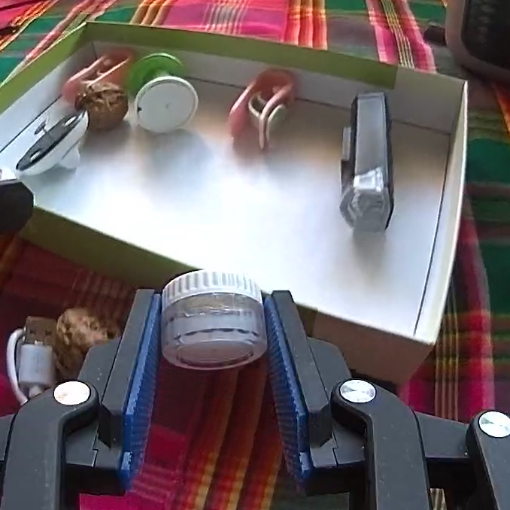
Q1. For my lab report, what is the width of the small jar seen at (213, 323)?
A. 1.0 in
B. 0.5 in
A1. A

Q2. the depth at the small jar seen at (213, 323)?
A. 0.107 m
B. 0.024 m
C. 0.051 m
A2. A

